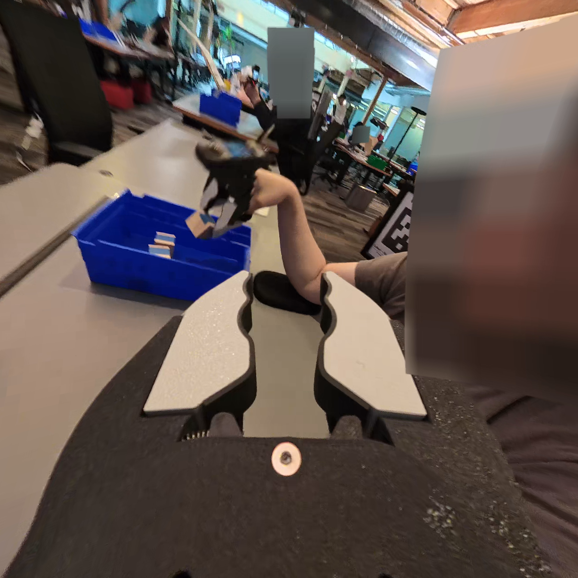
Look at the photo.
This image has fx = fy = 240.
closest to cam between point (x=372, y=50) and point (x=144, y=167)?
Point (x=144, y=167)
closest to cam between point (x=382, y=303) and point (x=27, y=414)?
Point (x=27, y=414)
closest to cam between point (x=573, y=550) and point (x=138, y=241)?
Point (x=573, y=550)
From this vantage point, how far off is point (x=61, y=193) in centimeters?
59.2 cm
